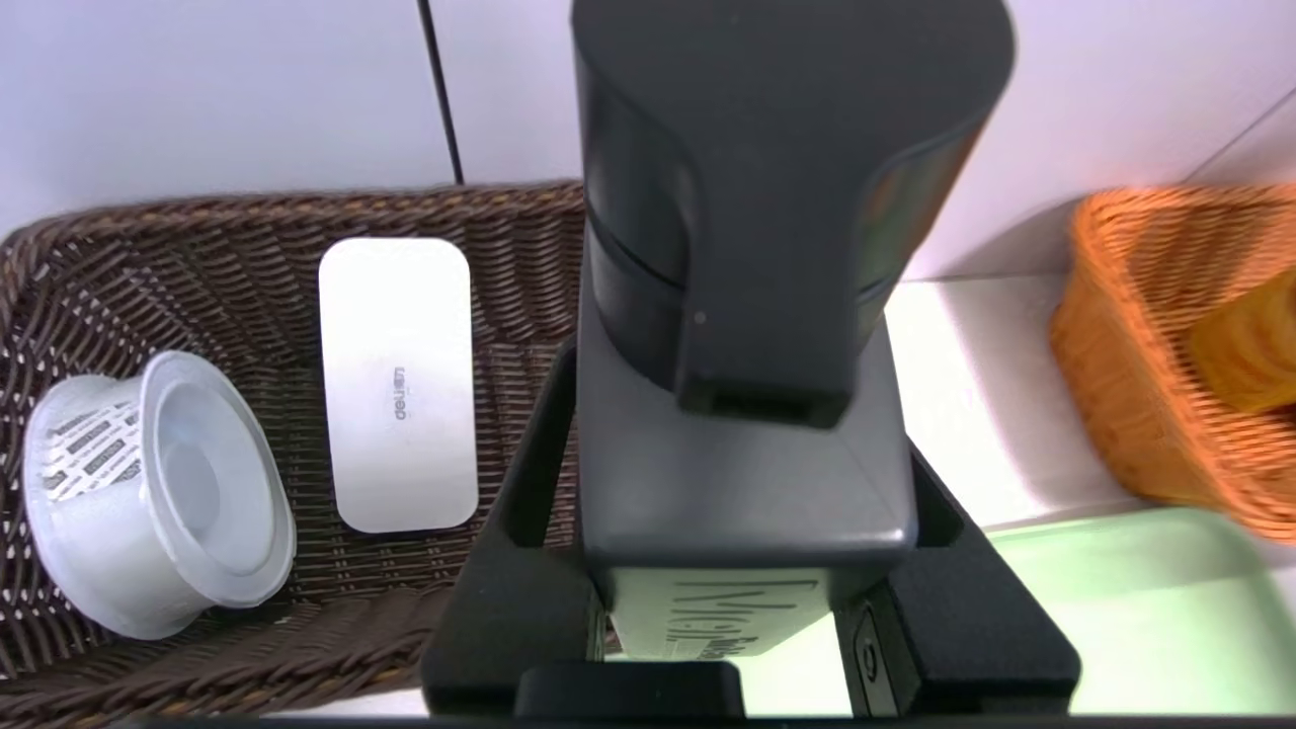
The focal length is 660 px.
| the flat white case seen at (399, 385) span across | 6.1 centimetres |
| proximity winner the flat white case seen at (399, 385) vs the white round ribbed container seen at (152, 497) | the white round ribbed container |
